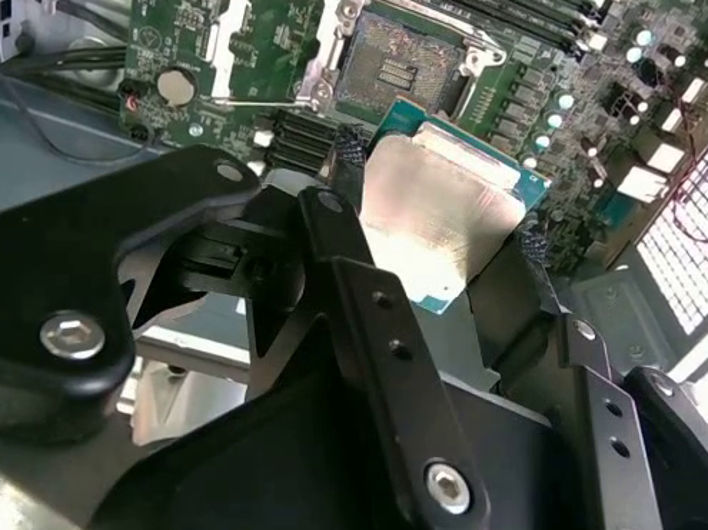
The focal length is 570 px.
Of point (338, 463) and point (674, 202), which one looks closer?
point (338, 463)

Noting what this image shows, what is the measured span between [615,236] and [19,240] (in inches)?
13.17

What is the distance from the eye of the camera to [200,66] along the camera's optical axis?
315 millimetres

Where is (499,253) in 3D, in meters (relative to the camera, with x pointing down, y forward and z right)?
(-0.003, 0.150, 0.039)

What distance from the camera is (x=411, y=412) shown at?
0.07m

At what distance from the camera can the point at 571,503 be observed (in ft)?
0.24

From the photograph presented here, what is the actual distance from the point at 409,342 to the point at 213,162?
0.05 meters

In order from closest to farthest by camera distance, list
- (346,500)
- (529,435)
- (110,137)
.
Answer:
(346,500) → (529,435) → (110,137)

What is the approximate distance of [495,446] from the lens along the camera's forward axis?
79 millimetres

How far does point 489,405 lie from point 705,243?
0.24 m

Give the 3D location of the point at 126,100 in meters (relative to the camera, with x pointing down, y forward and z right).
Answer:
(-0.091, 0.318, -0.126)

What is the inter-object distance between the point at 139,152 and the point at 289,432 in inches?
11.82

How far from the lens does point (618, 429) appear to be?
85 mm

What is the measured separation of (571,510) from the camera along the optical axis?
2.88 inches

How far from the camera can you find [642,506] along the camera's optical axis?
0.07m

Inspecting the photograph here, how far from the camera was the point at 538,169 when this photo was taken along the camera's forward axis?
0.34 meters

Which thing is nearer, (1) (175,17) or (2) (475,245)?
(2) (475,245)

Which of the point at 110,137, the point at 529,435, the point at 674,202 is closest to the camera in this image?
the point at 529,435

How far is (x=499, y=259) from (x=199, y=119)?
23.9 cm

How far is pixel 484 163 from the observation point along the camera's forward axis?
0.434 feet

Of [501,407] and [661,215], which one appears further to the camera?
[661,215]

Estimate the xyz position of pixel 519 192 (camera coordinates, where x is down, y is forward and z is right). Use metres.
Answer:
(-0.019, 0.146, 0.043)

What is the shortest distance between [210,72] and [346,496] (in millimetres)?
296
